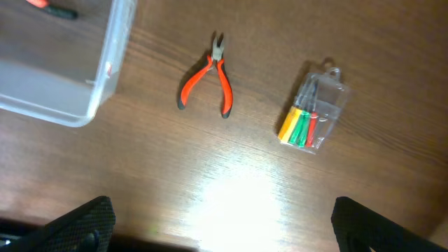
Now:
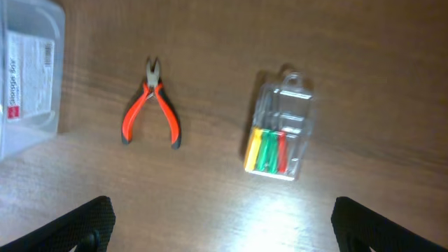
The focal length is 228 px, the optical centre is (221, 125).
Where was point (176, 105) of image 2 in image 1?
[230, 79]
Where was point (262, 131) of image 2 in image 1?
[301, 112]
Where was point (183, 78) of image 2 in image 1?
[242, 56]
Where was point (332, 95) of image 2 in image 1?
[357, 89]
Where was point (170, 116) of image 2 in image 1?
[227, 89]
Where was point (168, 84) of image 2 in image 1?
[228, 59]
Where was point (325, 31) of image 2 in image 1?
[365, 35]
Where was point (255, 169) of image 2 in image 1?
[288, 141]
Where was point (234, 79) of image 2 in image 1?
[285, 64]
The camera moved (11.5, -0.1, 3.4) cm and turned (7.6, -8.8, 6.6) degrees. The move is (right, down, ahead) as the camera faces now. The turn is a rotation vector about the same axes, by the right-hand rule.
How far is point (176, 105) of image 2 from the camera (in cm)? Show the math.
Same point in image 1: (230, 79)
Lens distortion: small
With the camera's turn undone = (230, 79) rotated by (-7.6, 8.8, -6.6) degrees = (261, 107)
Parallax in x = 261 - 176 = 85 px
Pixels from centre = 261 - 221 = 40 px
Depth = (focal length * move right - pixels from centre * move ahead) / parallax = (228 * 11.5 - 40 * 3.4) / 85 = (2622 - 136) / 85 = 2486 / 85 = 29.2 cm
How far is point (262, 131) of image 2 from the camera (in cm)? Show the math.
Same point in image 1: (301, 112)
Lens distortion: small
With the camera's turn undone = (301, 112) rotated by (-7.6, 8.8, -6.6) degrees = (342, 131)
Parallax in x = 342 - 262 = 80 px
Pixels from centre = 342 - 221 = 121 px
Depth = (focal length * move right - pixels from centre * move ahead) / parallax = (228 * 11.5 - 121 * 3.4) / 80 = (2622 - 411.4) / 80 = 2210.6 / 80 = 27.6 cm
